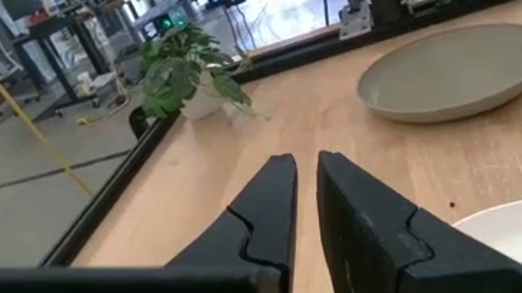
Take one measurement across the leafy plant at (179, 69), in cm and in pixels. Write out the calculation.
Physical size ≈ 12.5 cm
Edge pixels: (146, 74), (233, 63)
Size in pixels = sqrt((233 - 146)^2 + (74 - 63)^2) = 88 px
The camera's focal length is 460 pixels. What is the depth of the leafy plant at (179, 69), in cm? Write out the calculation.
Depth = focal length * physical size / size in pixels = 460 * 12.5 / 88 = 65.3 cm
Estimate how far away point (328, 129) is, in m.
0.520
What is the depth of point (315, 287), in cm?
32.6
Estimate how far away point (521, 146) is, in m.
0.369
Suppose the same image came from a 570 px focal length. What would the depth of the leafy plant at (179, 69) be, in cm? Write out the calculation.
Depth = focal length * physical size / size in pixels = 570 * 12.5 / 88 = 81.0 cm
